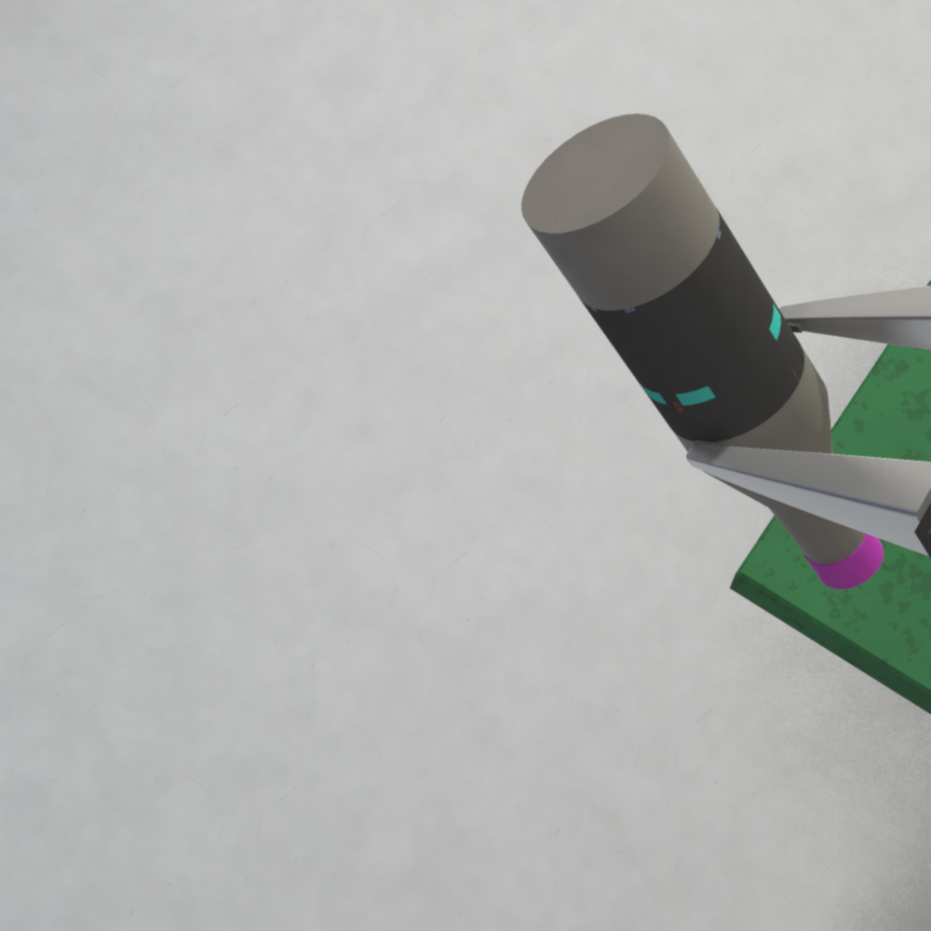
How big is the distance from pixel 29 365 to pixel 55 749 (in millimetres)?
422

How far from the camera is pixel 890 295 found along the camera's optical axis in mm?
719

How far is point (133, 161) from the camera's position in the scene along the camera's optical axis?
2.129 meters

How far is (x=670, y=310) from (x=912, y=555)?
42.5 cm

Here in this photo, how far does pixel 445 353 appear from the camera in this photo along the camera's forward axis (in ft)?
6.689

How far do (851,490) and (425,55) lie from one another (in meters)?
1.604

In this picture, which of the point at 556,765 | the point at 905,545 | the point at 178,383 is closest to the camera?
the point at 905,545

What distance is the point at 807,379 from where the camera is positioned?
731 millimetres

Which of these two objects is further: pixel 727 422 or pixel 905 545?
pixel 727 422

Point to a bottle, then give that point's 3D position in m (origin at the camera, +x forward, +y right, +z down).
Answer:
(688, 312), at (0.686, 0.080, -0.055)

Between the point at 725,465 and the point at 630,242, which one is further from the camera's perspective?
the point at 725,465

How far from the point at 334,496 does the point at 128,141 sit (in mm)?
492

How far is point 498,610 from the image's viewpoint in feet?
6.335

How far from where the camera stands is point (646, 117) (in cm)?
68.4

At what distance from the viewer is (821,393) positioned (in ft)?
2.431

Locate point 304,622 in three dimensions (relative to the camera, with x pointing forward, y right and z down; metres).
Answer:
(1.927, -0.162, 0.159)

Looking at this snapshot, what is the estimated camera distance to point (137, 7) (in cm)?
220.5

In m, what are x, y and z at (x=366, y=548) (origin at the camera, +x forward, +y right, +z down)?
(1.956, -0.102, 0.086)
